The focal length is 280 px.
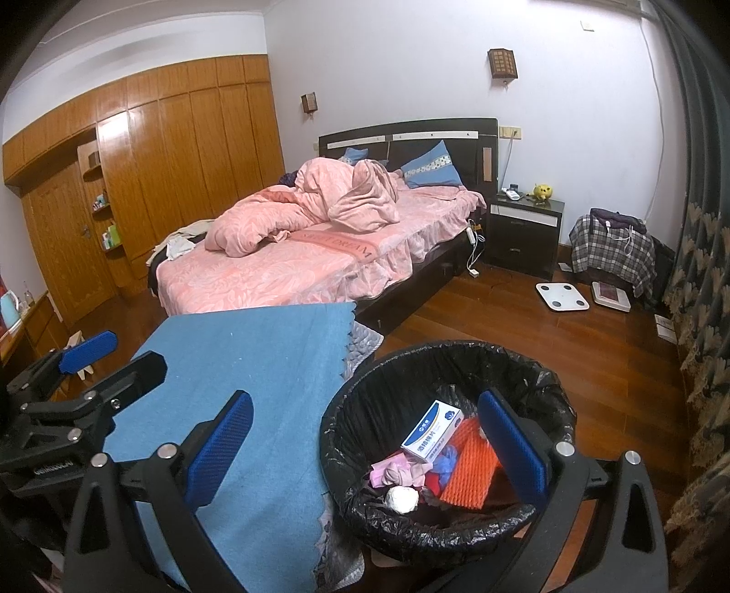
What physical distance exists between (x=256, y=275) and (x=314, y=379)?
0.658 metres

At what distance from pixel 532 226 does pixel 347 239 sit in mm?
1156

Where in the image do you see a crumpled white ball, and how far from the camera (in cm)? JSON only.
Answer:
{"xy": [404, 500], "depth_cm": 35.5}

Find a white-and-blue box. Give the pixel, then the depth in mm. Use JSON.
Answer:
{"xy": [434, 431], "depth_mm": 418}

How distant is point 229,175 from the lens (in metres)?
2.865

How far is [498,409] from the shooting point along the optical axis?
10.1 centimetres

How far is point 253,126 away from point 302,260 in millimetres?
3043

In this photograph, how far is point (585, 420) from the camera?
29.50 inches

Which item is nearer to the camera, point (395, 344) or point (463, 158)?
point (395, 344)

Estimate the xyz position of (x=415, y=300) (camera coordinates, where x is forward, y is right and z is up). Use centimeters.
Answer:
(141.7, 25.6, 5.9)

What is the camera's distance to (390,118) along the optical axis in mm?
2080

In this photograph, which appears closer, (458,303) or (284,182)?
(458,303)

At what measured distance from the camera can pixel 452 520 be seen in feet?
0.929

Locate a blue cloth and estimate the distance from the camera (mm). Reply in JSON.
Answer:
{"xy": [256, 356], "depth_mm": 527}

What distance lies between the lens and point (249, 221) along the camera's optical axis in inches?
44.94

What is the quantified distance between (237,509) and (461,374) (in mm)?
416

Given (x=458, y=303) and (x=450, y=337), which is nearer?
(x=450, y=337)

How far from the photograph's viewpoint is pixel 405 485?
1.244 feet

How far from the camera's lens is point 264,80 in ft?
8.457

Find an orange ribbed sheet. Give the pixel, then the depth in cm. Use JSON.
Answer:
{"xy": [470, 470], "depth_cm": 33.7}

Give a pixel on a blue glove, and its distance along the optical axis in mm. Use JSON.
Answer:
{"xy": [445, 459], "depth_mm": 387}

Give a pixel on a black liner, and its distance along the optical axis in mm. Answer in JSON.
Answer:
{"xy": [456, 349], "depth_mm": 455}

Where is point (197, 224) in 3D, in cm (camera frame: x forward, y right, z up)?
(176.3, -126.5, 65.9)
